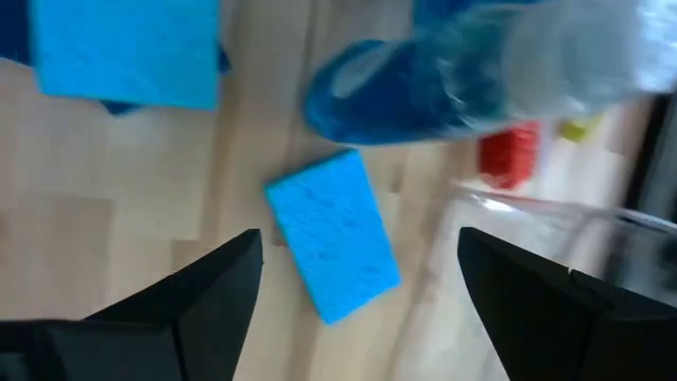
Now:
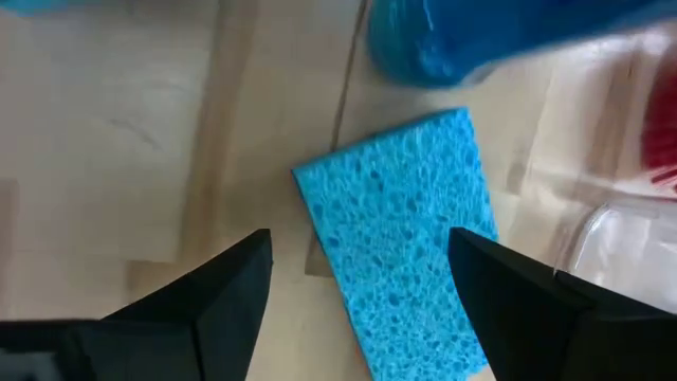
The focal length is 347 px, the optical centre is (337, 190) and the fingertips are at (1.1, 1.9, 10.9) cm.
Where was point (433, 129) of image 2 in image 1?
[337, 163]
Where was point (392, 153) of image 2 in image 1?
[316, 177]
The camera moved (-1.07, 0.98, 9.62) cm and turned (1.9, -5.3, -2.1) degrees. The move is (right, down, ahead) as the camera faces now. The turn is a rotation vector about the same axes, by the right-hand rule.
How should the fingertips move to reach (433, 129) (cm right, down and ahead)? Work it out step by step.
In image 1: (337, 163)
Lens distortion: small
Corrected for the turn = (337, 163) rotated by (-1.9, 5.3, 2.1) degrees = (370, 175)
Shift in x = 370 − 433 = -63 px
Pixels from centre = 370 − 337 = 33 px
Depth = (focal length × move right − pixels from centre × move ahead) / shift = (347 × (-1.07) − 33 × 9.62) / (-63) = (-371.29 − 317.46) / (-63) = -688.75 / (-63) = 10.9 cm
Right of the camera = (x − centre x) × depth / focal length = (433 − 337) × 10.9 / 347 = 3.0 cm
Down from the camera = (y − centre y) × depth / focal length = (129 − 190) × 10.9 / 347 = -1.9 cm
From the fingertips = (right, down, depth) − fingertips = (3.0, -1.9, 10.9) − (1.1, 1.9, 10.9) = (1.9, -3.8, 0.0) cm
Between the fingers? no
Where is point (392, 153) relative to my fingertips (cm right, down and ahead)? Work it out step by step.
In image 1: (316, 177)
Lens distortion: small
Corrected for the turn = (316, 177) rotated by (-1.9, 5.3, 2.1) degrees = (348, 188)
Shift in x = 348 − 392 = -44 px
Pixels from centre = 348 − 337 = 11 px
Depth = (focal length × move right − pixels from centre × move ahead) / shift = (347 × (-1.07) − 11 × 9.62) / (-44) = (-371.29 − 105.82) / (-44) = -477.11 / (-44) = 10.8 cm
Right of the camera = (x − centre x) × depth / focal length = (392 − 337) × 10.8 / 347 = 1.7 cm
Down from the camera = (y − centre y) × depth / focal length = (153 − 190) × 10.8 / 347 = -1.2 cm
From the fingertips = (right, down, depth) − fingertips = (1.7, -1.2, 10.8) − (1.1, 1.9, 10.9) = (0.6, -3.1, -0.1) cm
Between the fingers? no
